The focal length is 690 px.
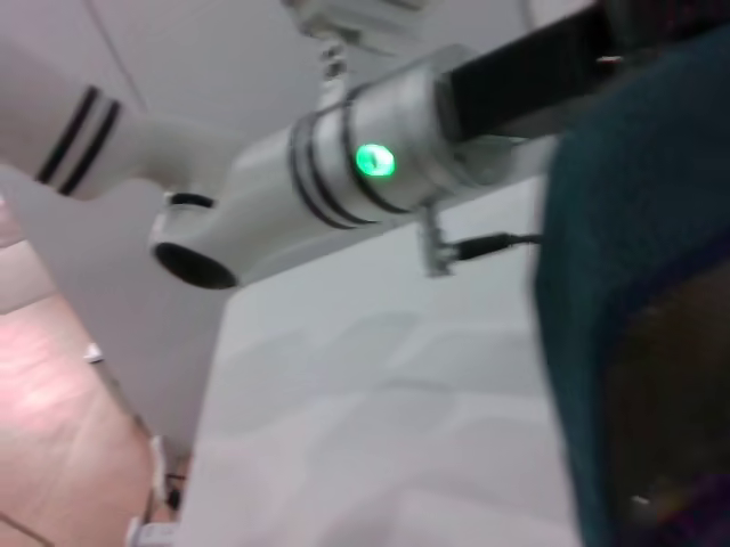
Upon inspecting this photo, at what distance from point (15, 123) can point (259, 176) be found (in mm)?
117

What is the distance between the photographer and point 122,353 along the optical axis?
1654 mm

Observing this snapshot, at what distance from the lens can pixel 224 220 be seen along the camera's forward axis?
1.160 ft

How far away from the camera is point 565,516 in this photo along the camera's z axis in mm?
301

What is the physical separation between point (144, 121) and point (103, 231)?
1179mm

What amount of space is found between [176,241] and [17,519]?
6.239 feet

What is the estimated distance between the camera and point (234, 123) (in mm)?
1215

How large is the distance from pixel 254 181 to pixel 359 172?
63 millimetres

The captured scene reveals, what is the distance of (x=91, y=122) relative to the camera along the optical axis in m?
0.34

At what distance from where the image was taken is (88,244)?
1.49 meters

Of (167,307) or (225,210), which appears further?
(167,307)

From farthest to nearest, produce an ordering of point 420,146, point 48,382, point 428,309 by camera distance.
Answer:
point 48,382 > point 428,309 > point 420,146

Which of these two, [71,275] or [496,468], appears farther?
[71,275]

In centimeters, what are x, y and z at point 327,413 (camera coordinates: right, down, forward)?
(-2.8, 8.5, 42.7)

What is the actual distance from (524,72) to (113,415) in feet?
7.40

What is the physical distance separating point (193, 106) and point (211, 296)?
1.521 feet

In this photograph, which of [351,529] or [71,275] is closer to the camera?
[351,529]

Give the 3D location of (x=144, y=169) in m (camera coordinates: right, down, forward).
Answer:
(-0.121, -0.057, 0.369)

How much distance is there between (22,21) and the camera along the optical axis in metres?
1.17

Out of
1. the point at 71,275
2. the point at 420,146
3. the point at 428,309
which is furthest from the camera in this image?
the point at 71,275

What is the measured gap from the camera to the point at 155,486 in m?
1.73

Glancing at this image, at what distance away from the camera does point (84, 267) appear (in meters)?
1.53

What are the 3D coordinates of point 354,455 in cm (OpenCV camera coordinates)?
(-1.0, 10.0, 38.3)
